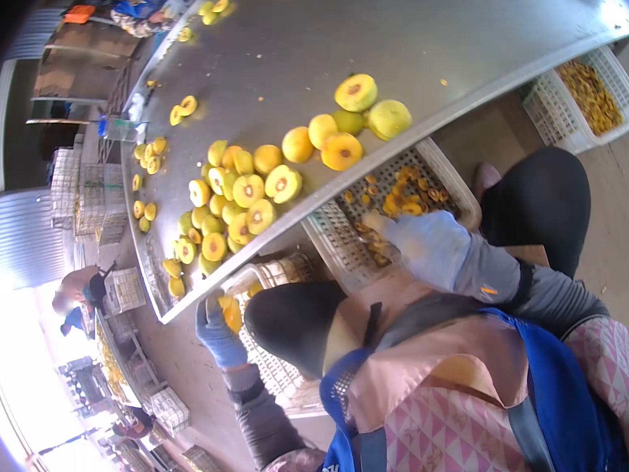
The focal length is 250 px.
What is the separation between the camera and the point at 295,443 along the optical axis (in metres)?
0.336

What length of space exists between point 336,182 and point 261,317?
0.928 feet

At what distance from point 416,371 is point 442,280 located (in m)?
0.117

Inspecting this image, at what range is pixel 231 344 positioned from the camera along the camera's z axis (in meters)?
0.338

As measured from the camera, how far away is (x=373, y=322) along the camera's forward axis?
1.434ft

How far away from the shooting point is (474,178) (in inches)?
24.00

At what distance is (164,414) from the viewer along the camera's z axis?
1.660 metres

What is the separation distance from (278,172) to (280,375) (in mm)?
837

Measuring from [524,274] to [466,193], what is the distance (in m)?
0.253

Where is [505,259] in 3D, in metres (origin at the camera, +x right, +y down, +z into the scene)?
(0.223, 0.026, 0.230)

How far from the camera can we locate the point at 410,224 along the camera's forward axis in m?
0.290

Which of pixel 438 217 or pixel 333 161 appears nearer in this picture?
pixel 438 217

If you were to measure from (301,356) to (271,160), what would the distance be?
15.73 inches

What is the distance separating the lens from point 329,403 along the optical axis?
0.765ft

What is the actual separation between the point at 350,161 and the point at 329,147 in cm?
4.7

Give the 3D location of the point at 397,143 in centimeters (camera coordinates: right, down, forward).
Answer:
(11.4, -13.1, 32.0)

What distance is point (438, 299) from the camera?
36.8 centimetres

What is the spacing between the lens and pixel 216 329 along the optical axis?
0.338 m

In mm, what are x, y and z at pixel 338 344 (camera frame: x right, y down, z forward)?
(42, 194, 419)
